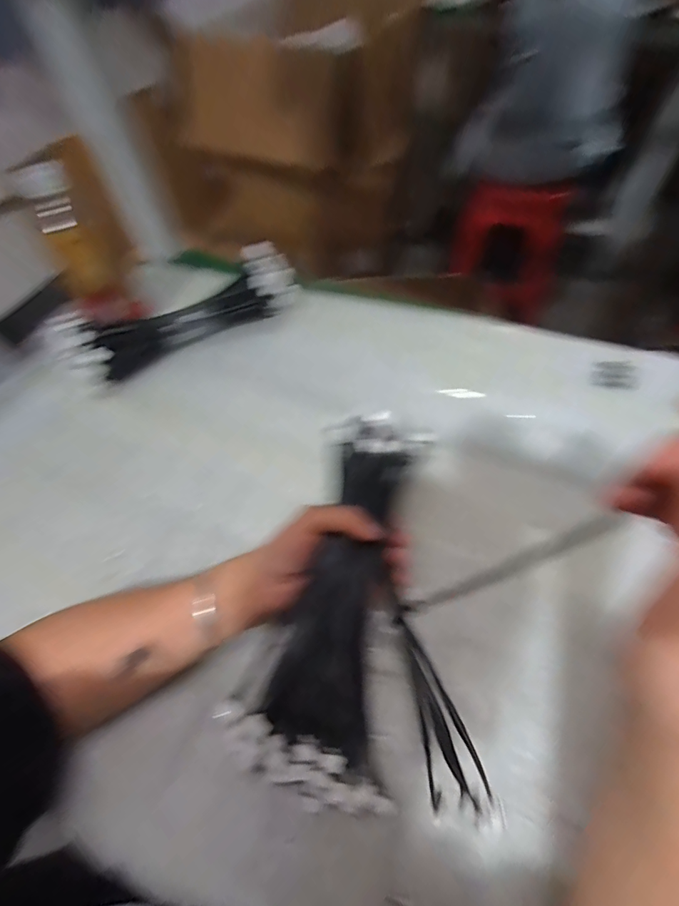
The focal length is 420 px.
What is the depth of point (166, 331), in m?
0.470
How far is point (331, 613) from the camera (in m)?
0.286
